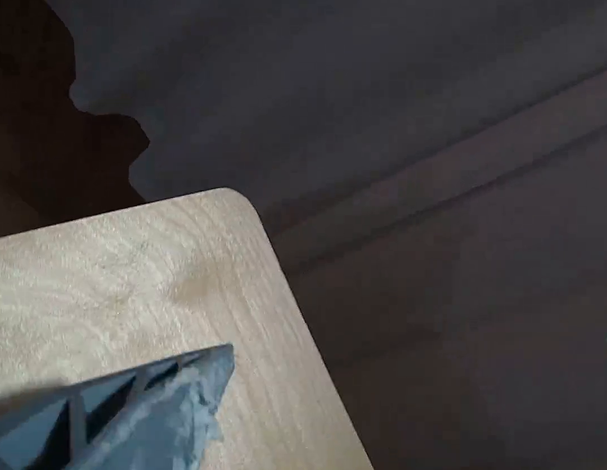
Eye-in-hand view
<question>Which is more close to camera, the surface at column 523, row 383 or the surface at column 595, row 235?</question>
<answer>the surface at column 595, row 235</answer>
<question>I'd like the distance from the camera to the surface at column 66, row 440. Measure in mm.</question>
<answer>85 millimetres</answer>
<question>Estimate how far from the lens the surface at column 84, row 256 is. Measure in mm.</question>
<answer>242 millimetres</answer>
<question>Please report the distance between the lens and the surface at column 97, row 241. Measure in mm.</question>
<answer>249 millimetres</answer>
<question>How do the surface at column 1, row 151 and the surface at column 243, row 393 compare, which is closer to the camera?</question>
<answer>the surface at column 243, row 393</answer>
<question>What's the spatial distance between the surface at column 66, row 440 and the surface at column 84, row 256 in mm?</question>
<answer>168 millimetres</answer>
